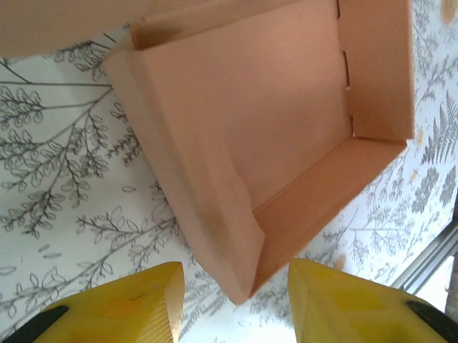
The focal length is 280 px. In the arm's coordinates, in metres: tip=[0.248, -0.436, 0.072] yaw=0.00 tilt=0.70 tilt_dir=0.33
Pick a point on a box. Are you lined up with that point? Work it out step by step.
Box: at (268, 107)
Spot straight below the gripper: (216, 259)
Gap right in the picture ≈ 0.063 m
Gap up in the picture ≈ 0.053 m
Picture right, in the arm's axes = (cos(yaw), sin(yaw)) = (cos(0.00), sin(0.00)) = (1.000, 0.000)
Picture up, in the arm's axes = (-sin(yaw), cos(yaw)) = (0.000, 1.000)
Move = gap right * picture right + gap up * picture up = 0.063 * (1.000, 0.000) + 0.053 * (0.000, 1.000) = (0.063, 0.053) m
Goal = tip + move = (0.248, -0.436) + (0.063, 0.053) = (0.311, -0.383) m
Length of the move = sqrt(0.063^2 + 0.053^2) = 0.082 m
Lined up (within 0.02 m)? 0.082 >= 0.02, so no
